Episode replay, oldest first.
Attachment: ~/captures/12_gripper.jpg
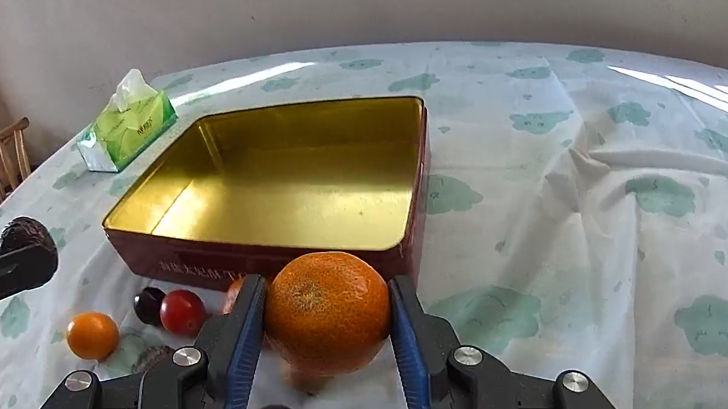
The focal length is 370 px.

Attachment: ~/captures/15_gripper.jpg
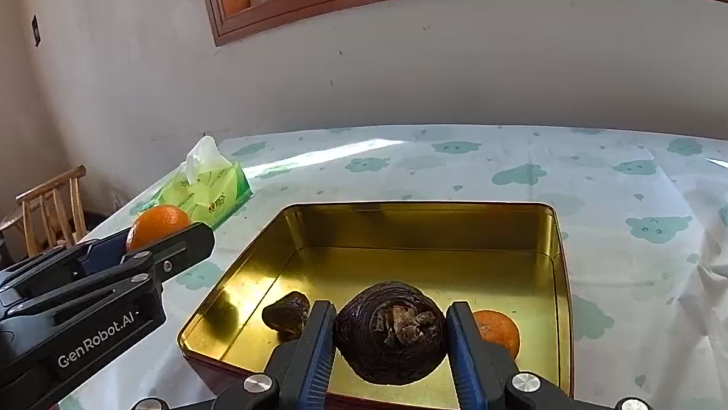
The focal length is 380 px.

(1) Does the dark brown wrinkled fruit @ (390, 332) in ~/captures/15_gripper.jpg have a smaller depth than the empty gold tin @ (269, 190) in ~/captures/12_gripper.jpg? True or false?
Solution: true
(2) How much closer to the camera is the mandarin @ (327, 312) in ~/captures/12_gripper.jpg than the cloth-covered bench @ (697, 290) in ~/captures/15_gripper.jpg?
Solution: 9.6 cm
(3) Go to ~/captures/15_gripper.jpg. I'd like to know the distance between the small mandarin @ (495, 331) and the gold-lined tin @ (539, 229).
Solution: about 10.9 cm
